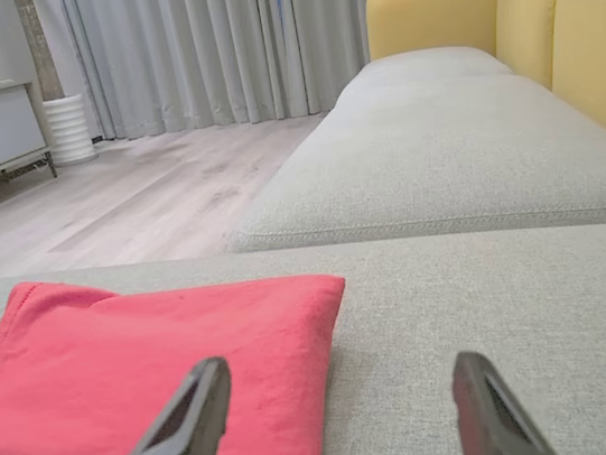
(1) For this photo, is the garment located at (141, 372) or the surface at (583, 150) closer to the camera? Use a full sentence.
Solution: Comparing the garment located at (141, 372) and the surface at (583, 150), the smaller distance from the camera belongs to the garment located at (141, 372).
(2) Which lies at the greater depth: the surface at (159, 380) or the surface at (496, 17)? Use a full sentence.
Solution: Of the surface at (159, 380) and the surface at (496, 17), the camera is farther from the surface at (496, 17).
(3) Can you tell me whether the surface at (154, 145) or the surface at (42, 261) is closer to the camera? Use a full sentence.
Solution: Between the surface at (154, 145) and the surface at (42, 261), the one that comes first in depth is the surface at (42, 261).
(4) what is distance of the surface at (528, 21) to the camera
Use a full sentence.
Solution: In this image, the depth of the surface at (528, 21) is roughly 173 centimetres.
